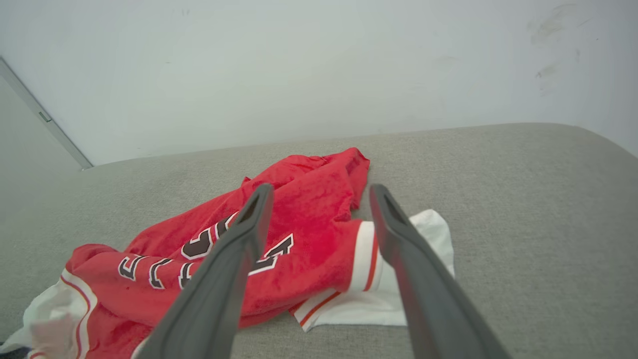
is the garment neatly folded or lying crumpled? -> it's lying crumpled and bunched up.
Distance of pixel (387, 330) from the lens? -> 19 centimeters
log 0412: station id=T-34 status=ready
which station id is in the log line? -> the station id is T-34.
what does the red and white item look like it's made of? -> soft fabric
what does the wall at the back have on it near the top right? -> there are some faint brownish smudges or scuffs there.
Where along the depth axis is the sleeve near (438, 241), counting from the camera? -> 18 centimeters
